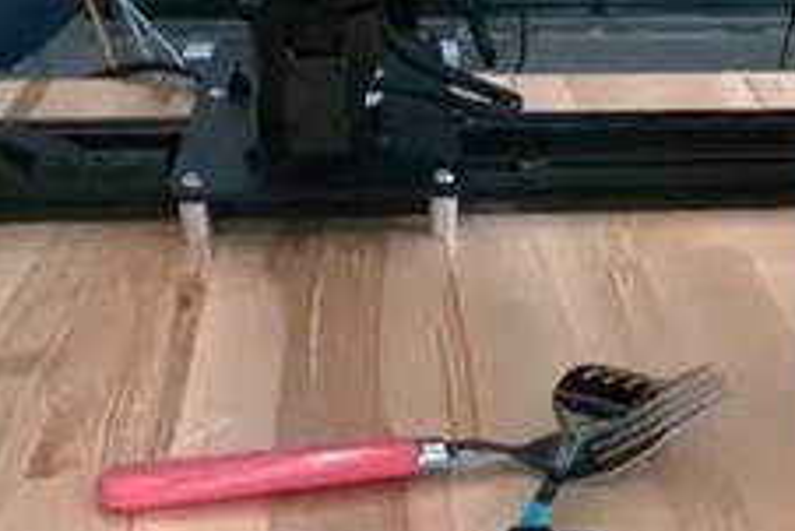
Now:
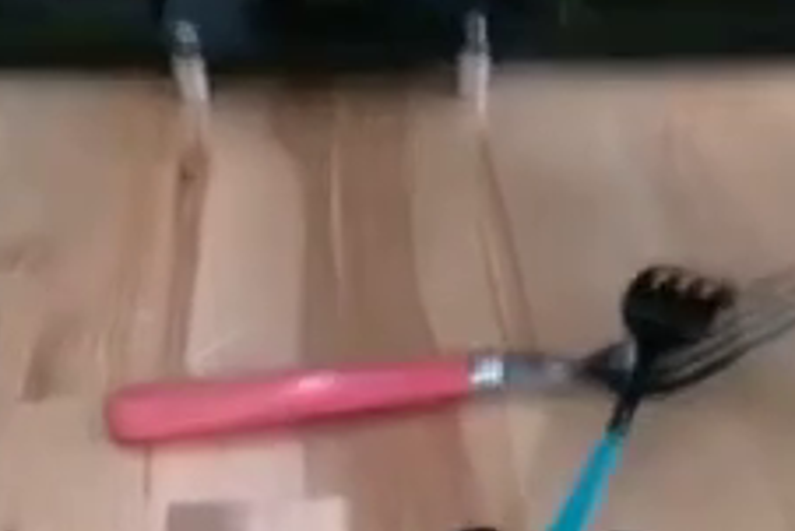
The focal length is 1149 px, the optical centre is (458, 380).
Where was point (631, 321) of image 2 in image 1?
[560, 408]
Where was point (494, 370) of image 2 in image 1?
[439, 452]
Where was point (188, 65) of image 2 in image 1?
[192, 207]
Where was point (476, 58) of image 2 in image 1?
[446, 200]
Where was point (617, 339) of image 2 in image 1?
[552, 430]
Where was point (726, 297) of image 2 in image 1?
[648, 389]
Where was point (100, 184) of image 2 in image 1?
[108, 307]
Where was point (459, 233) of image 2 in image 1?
[421, 345]
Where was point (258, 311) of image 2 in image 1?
[238, 407]
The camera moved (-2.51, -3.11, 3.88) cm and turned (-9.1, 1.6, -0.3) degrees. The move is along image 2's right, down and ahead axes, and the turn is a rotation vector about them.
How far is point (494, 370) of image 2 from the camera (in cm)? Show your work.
Same point in image 1: (439, 452)
Lens distortion: small
With the camera's turn undone = (439, 452) rotated by (9.1, -1.6, 0.3) degrees = (407, 269)
Shift in y = 269 − 370 = -101 px
Pixels from centre = 269 − 380 = -111 px
Depth = (focal length × move down − pixels from centre × move ahead) ÷ shift = (1149 × (-3.11) − (-111) × 3.88) ÷ (-101) = (-3573.39 − (-430.68)) ÷ (-101) = -3142.71 ÷ (-101) = 31.1 cm
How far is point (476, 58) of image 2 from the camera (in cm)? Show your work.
Same point in image 1: (446, 200)
Lens distortion: small
With the camera's turn undone = (446, 200) rotated by (9.1, -1.6, 0.3) degrees = (414, 6)
Shift in x = 414 − 476 = -62 px
Pixels from centre = 414 − 458 = -44 px
Depth = (focal length × move right − pixels from centre × move ahead) ÷ shift = (1149 × (-2.51) − (-44) × 3.88) ÷ (-62) = (-2883.99 − (-170.72)) ÷ (-62) = -2713.27 ÷ (-62) = 43.8 cm
